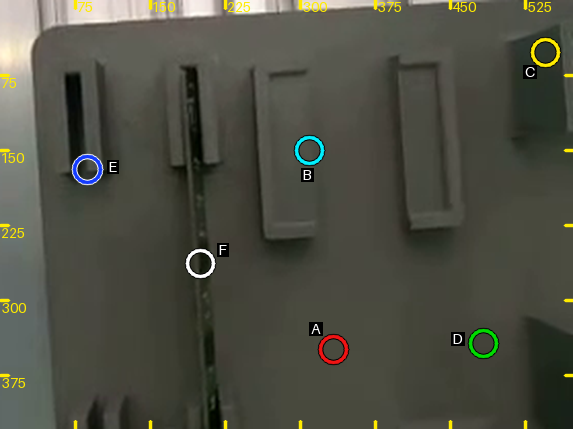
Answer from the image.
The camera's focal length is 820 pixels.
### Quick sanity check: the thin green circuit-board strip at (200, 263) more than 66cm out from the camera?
No.

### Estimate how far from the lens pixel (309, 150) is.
26.5cm.

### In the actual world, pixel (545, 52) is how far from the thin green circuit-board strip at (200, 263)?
12.7cm.

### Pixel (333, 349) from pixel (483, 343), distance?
5.1cm.

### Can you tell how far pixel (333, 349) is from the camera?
27.9cm.

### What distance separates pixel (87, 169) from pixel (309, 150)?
7.3cm.

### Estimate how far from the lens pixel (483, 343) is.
28.5cm.

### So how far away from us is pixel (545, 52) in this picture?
25.3cm.

